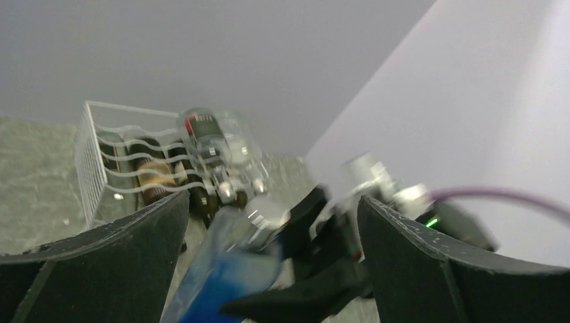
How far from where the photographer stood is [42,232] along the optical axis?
0.499 metres

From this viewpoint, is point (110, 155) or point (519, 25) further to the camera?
point (519, 25)

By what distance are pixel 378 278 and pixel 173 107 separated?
0.766 m

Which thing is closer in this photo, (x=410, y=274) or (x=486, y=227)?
(x=410, y=274)

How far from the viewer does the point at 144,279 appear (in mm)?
101

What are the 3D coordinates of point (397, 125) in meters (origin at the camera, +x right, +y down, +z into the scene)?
(0.367, -0.123, 0.937)

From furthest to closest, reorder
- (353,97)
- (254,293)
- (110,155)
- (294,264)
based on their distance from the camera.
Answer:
(353,97)
(110,155)
(294,264)
(254,293)

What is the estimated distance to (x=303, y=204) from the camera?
11.55 inches

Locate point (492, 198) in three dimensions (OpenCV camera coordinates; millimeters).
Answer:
(531, 88, 732)

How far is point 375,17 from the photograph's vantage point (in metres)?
0.830

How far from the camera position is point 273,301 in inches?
9.33

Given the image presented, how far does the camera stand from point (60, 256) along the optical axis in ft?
0.219

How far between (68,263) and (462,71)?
3.178ft

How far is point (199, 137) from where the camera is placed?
0.631 m

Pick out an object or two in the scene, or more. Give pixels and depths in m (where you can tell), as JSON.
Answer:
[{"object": "bottle", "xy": [228, 269], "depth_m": 0.250}, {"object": "rack", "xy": [101, 134]}]

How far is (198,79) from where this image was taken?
0.745 m

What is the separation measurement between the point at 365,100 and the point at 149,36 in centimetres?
71.5

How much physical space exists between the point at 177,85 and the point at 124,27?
176 mm
